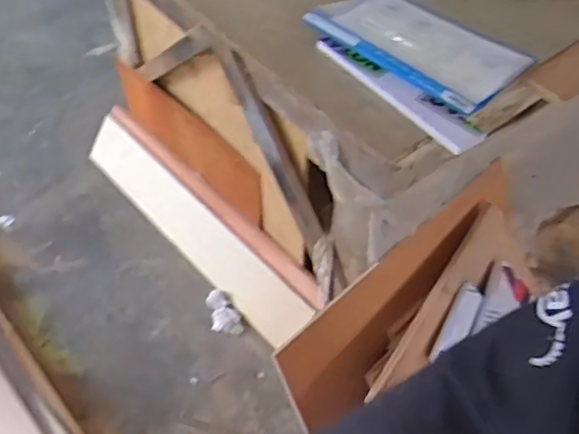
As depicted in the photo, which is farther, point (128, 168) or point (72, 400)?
point (128, 168)

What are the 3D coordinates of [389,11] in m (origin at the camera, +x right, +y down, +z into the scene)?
(0.183, -0.375, 1.111)

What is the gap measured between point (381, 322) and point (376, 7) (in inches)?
24.31

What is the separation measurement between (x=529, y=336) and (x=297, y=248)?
3.611ft

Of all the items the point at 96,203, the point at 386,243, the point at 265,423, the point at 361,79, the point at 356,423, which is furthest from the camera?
the point at 96,203

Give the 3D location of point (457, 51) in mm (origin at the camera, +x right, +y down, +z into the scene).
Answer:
(293, -289, 1061)

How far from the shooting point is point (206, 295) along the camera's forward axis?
5.458 feet

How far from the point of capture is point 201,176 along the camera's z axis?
169.1cm

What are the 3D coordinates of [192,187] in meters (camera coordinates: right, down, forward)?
(-0.275, -0.082, 1.716)

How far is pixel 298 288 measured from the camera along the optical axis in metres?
1.52

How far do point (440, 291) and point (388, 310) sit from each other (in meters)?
0.12

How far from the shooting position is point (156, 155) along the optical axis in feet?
5.87

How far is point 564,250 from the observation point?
5.586 ft

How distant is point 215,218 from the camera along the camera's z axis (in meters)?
1.66

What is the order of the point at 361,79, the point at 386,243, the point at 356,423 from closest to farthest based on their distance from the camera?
1. the point at 356,423
2. the point at 361,79
3. the point at 386,243

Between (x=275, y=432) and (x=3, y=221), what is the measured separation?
1021mm

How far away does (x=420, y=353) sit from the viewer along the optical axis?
3.777 feet

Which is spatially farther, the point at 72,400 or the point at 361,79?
the point at 72,400

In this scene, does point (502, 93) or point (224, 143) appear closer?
point (502, 93)

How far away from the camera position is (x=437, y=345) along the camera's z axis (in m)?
1.16

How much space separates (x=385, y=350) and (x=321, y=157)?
426mm

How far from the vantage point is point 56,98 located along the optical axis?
2.13 metres

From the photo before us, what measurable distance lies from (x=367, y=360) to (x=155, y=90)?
89.4 centimetres
